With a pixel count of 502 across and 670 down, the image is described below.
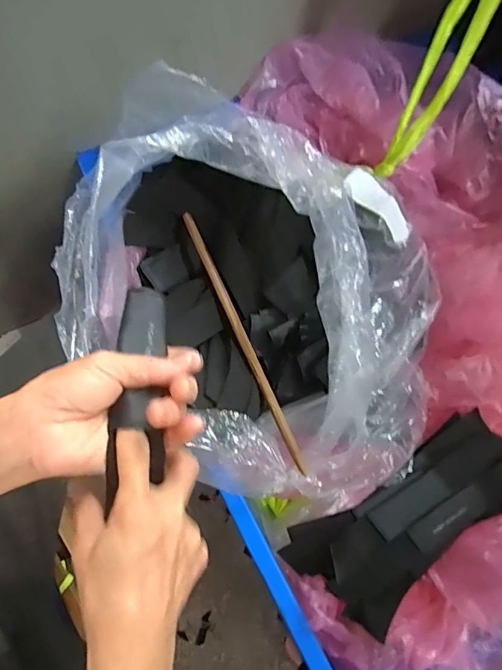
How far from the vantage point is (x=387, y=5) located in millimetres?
717

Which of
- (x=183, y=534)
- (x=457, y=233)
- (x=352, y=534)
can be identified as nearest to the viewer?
(x=183, y=534)

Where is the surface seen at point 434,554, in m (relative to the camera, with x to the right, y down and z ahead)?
(0.217, 0.262, 0.519)

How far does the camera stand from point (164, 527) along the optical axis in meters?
0.26

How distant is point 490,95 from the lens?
0.69m

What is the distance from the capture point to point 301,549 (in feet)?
1.72

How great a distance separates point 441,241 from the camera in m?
0.68

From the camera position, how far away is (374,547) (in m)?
0.52

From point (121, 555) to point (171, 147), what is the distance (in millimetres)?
402

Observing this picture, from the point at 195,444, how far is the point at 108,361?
7.89 inches

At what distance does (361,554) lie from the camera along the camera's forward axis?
51.4 centimetres

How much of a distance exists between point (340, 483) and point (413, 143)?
1.478 ft

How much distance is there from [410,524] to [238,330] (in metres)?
0.31

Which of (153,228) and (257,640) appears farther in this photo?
(257,640)

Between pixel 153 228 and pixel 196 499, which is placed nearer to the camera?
pixel 153 228

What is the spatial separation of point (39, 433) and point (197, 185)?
16.39 inches

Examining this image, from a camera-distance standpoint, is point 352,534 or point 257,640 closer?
point 352,534

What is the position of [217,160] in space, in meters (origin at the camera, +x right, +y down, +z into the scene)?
(-0.040, -0.188, 0.525)

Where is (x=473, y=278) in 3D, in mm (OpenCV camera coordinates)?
(284, -67, 617)

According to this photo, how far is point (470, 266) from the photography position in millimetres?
633

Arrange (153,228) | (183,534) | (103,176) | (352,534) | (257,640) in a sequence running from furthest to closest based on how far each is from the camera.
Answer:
(257,640)
(153,228)
(352,534)
(103,176)
(183,534)

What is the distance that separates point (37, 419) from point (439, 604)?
0.55 meters

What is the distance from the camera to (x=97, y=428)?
27.3cm
